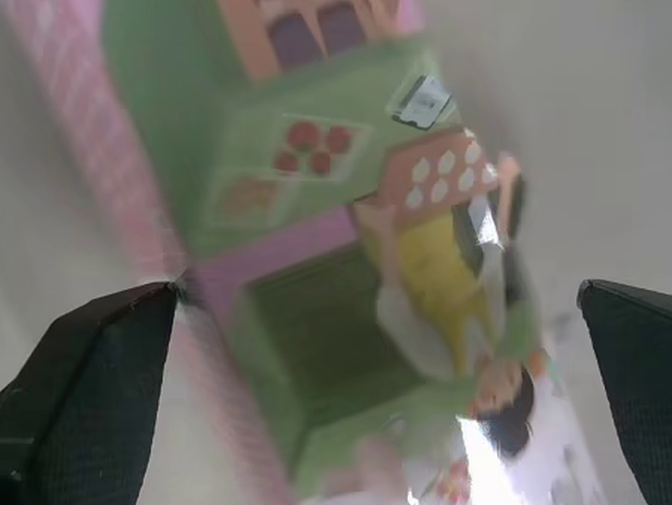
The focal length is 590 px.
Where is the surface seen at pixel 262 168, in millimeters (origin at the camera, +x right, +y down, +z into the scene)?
(-10, -11, 79)

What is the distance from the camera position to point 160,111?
76 millimetres

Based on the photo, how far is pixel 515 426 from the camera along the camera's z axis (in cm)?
9.8

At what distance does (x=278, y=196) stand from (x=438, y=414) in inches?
1.64

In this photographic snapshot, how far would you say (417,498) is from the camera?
90 mm

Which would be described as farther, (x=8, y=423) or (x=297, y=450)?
(x=297, y=450)

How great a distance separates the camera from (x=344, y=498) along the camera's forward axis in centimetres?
8.7

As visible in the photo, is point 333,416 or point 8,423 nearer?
point 8,423

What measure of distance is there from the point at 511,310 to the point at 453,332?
0.01 meters

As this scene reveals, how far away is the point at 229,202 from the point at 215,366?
0.03m

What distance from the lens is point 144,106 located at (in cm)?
7.6

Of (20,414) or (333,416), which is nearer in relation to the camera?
(20,414)

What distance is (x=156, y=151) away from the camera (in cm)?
7.7

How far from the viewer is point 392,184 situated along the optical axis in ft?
0.28

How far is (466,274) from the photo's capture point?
0.306 feet

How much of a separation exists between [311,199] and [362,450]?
3.8 centimetres

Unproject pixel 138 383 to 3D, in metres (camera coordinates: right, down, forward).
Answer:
(-0.028, 0.019, 0.083)

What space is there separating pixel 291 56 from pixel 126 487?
0.199 feet

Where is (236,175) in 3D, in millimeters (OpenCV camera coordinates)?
(-13, -10, 79)

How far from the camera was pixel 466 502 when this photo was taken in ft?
0.30
